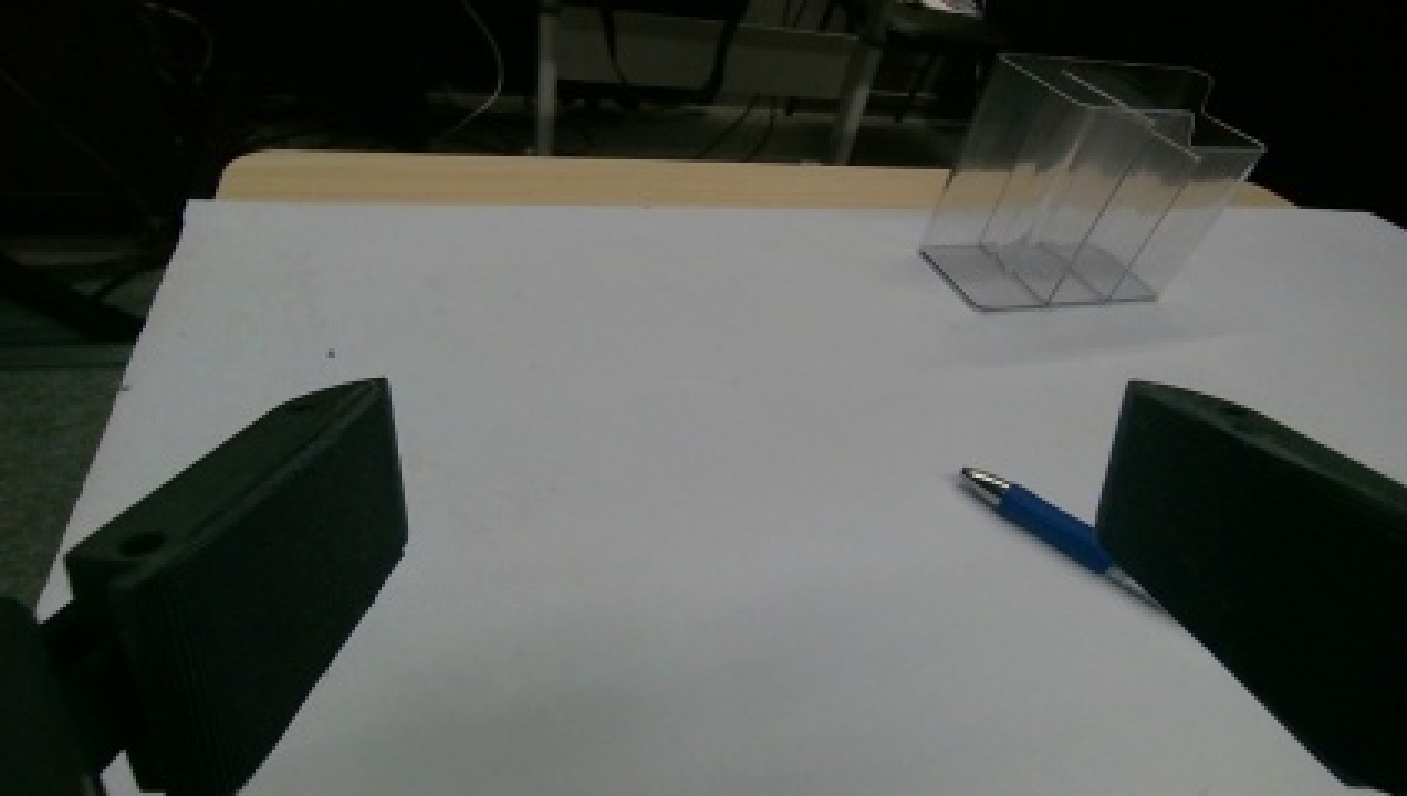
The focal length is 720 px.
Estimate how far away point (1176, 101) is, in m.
0.368
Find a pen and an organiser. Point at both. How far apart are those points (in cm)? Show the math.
Pen: at (1017, 505), depth ≈ 24.4 cm
Organiser: at (1100, 170), depth ≈ 31.6 cm
Difference in the image plane ≈ 15.3 cm
Depth difference = 31.6 − 24.4 = 7.2 cm
Distance = √(difference in the image plane² + depth difference²) = √(15.3² + 7.2²) = 16.9 cm
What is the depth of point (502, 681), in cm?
17.7
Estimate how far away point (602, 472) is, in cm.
23.3
